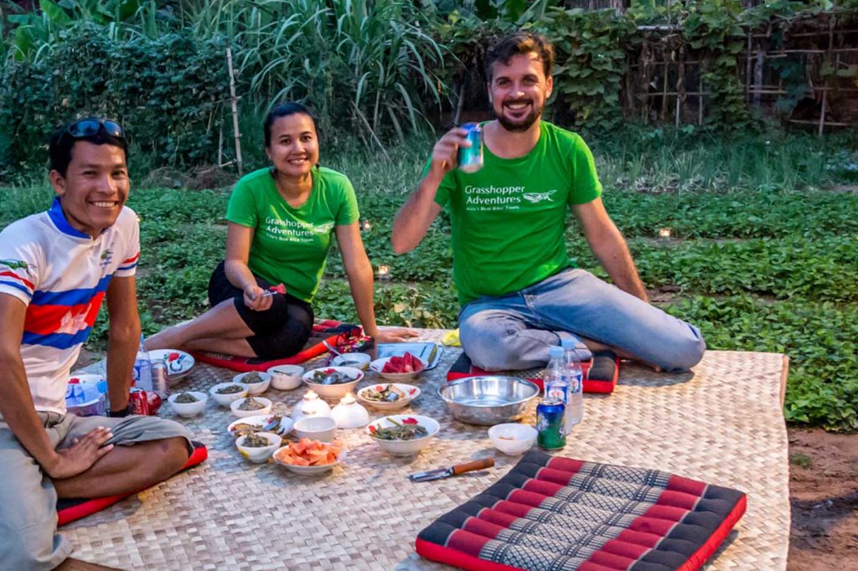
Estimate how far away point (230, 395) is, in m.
3.605
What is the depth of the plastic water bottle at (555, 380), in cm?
311.9
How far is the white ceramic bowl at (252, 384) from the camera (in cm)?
375.6
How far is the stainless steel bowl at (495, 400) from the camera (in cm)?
346.3
